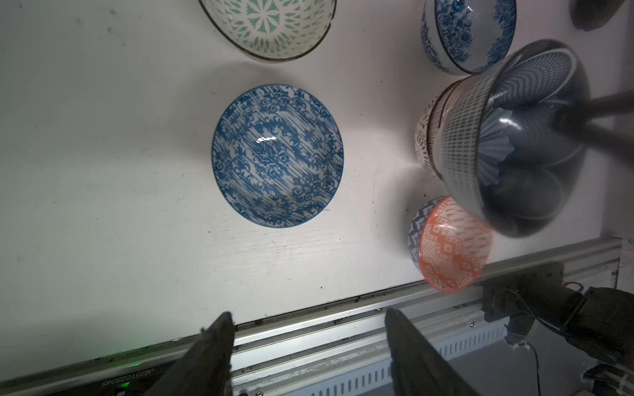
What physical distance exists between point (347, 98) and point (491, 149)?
0.504 feet

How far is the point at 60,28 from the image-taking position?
18.7cm

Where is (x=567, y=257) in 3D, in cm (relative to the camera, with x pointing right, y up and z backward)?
(51.1, -11.7, -44.5)

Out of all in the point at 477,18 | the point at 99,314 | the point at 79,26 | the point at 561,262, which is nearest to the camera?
the point at 79,26

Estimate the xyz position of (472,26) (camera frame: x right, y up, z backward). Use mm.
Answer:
(204, 203, -284)

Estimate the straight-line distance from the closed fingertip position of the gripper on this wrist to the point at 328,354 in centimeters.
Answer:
25.9

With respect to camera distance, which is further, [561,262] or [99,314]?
[561,262]

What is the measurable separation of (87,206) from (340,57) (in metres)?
0.295

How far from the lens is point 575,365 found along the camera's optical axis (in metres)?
0.500

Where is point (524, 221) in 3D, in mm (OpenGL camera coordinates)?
(153, -18, -160)

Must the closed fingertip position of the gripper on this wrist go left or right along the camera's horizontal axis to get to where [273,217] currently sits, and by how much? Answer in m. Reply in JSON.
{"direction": "left", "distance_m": 0.038}

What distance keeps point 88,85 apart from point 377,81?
0.959ft

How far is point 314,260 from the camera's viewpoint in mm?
281

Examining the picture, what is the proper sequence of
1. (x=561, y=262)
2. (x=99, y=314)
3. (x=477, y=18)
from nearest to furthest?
(x=99, y=314), (x=477, y=18), (x=561, y=262)

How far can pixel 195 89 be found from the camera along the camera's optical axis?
22.0cm

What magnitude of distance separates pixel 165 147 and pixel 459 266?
381 mm

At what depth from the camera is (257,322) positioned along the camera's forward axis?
0.269m

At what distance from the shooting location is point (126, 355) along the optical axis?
0.756ft

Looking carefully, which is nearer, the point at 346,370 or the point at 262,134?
the point at 262,134

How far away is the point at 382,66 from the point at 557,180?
0.664 feet

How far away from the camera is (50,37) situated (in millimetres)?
185

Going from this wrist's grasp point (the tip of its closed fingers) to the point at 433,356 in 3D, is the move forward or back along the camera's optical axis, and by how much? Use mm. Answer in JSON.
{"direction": "back", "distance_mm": 26}

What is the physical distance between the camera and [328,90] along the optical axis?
259mm

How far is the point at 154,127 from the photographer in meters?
0.214

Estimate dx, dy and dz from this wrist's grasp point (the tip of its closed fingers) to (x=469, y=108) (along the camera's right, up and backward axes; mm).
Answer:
(90, 97, -32)

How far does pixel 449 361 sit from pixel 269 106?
465 mm
